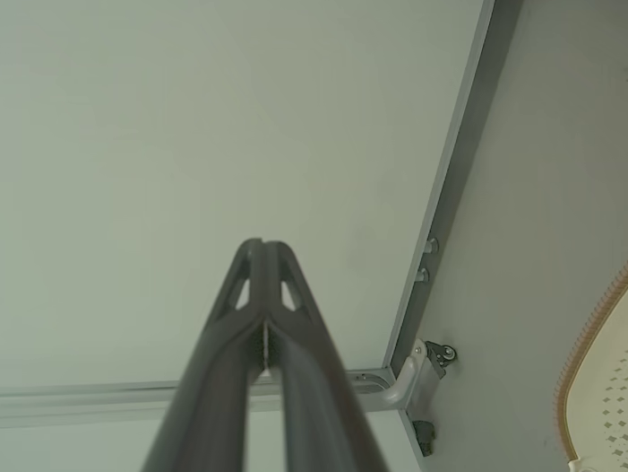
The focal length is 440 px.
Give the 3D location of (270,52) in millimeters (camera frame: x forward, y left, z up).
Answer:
(690, 69, 295)

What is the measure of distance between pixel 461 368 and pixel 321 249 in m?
0.377

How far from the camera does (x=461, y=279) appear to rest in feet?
3.131

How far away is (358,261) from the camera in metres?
0.973

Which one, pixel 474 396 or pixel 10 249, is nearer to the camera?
pixel 10 249

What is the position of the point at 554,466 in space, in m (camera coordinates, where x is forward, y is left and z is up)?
(0.723, -0.359, -0.347)

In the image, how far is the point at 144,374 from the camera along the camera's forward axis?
105.3cm

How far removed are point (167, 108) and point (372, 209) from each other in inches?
17.39

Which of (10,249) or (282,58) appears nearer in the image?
(282,58)

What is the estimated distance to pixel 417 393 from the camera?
1148 millimetres

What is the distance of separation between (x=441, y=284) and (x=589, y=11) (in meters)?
0.589

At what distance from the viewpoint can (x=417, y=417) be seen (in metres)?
1.183

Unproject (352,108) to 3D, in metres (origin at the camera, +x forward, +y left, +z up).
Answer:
(0.772, -0.065, 0.222)

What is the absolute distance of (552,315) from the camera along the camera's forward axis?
0.716m

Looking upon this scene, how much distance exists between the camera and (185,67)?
2.213 ft

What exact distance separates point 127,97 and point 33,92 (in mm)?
151

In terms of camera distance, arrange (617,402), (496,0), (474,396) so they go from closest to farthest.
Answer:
(617,402) → (496,0) → (474,396)

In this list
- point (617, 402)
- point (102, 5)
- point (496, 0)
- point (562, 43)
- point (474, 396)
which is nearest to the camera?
point (617, 402)

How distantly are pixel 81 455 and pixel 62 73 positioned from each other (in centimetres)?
77.3

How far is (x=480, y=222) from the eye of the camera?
878 mm

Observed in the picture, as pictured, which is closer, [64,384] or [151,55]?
[151,55]

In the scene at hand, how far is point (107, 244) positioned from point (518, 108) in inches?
30.73

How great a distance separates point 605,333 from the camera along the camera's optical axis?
0.455m
